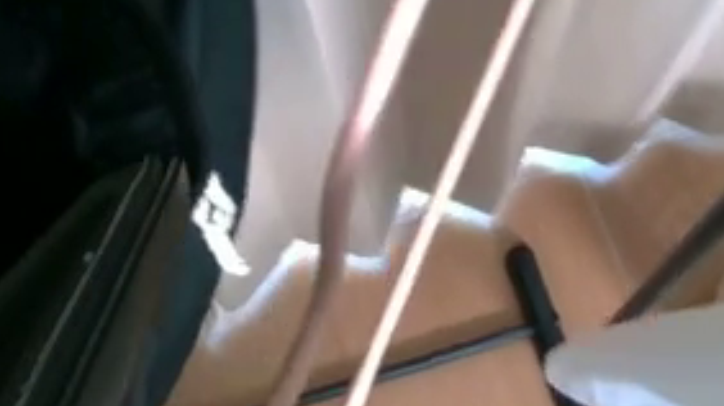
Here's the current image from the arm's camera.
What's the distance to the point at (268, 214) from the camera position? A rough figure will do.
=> 1028 mm
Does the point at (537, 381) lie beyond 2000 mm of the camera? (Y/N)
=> N
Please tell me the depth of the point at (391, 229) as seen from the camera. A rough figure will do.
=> 1224 mm
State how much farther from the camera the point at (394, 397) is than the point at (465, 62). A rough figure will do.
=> 303 mm
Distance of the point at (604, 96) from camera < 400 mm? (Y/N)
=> N
